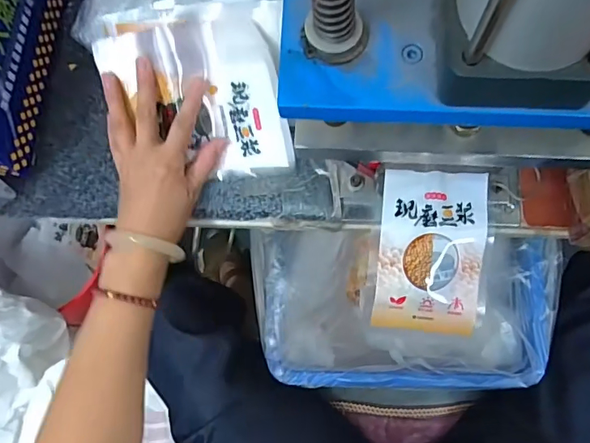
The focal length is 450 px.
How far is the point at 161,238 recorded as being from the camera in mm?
443

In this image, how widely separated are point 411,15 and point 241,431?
50.7cm

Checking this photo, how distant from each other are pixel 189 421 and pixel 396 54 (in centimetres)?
52.1

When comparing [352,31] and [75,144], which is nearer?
[352,31]

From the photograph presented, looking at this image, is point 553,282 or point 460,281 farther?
point 553,282

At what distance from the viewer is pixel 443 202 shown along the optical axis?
15.40 inches

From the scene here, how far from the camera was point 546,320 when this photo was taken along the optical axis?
0.54m

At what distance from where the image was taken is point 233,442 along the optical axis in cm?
55.8

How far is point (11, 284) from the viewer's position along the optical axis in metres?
0.95

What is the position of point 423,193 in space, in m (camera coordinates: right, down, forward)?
(0.116, -0.025, 0.396)

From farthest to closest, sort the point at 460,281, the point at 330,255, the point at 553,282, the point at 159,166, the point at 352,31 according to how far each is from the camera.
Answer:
the point at 330,255 > the point at 553,282 > the point at 159,166 > the point at 460,281 > the point at 352,31

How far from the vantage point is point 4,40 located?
0.45 m

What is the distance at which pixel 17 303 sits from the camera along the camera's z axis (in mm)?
739

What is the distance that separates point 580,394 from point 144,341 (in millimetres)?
510

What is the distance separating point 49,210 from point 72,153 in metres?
0.06

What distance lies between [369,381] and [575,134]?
0.36 meters

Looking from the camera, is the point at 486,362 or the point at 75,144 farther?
the point at 486,362

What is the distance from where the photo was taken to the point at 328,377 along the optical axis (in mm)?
554

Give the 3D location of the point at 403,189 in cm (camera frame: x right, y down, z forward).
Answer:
(9.9, -2.8, 40.1)

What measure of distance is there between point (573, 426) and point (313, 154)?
45.1 cm

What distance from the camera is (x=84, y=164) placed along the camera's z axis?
494 millimetres

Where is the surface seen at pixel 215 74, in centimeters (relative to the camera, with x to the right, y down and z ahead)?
(-7.2, -13.8, 44.7)

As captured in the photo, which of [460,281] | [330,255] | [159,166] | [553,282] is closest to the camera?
[460,281]
